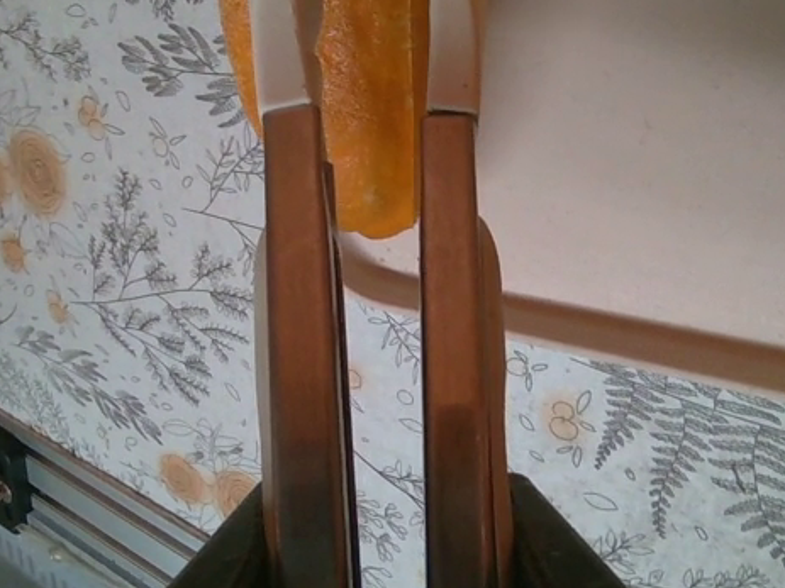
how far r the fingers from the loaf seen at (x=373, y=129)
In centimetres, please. Estimated at 7.9 cm.
